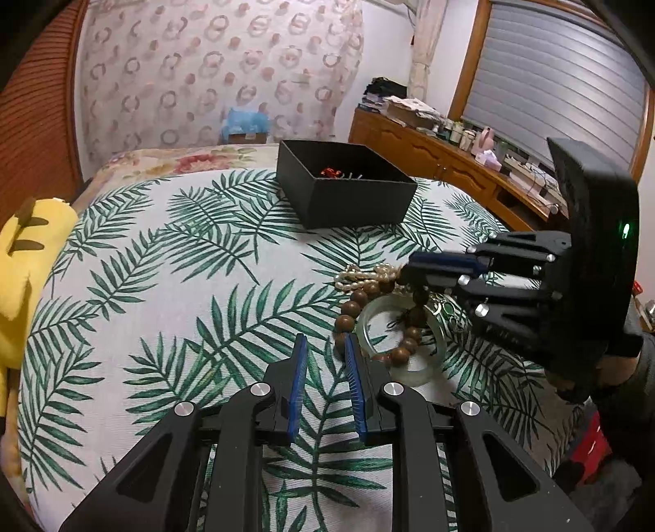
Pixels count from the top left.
the point at (364, 114) depth estimate (meters) = 1.87
3D distance between the point at (364, 114) and the point at (243, 237) (meters) = 2.21
the point at (448, 381) distance to camera (meters) = 0.16
the point at (159, 268) z-depth (meters) = 0.17
